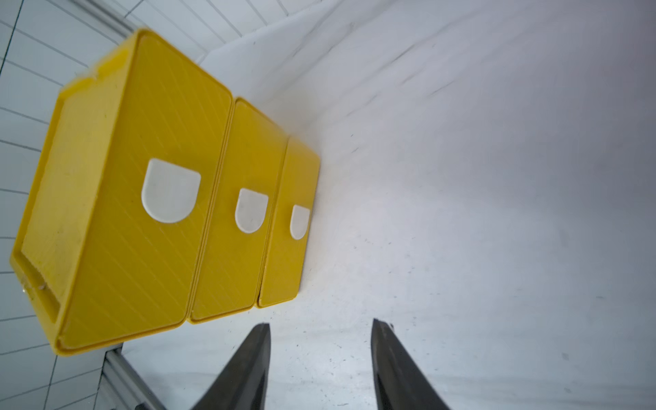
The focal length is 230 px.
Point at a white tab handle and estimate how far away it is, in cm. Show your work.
Position in the image: (171, 189)
Edges: (162, 222), (176, 165)
Size in the image = √((176 − 162)² + (222 − 165)²) = 59 px
Physical size ≈ 3.9 cm
Distance from the camera = focal length × physical size ÷ size in the image = 230 × 3.9 ÷ 59 = 15.2 cm
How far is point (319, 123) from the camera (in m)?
0.34
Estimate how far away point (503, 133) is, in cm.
22.4
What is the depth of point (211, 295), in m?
0.20
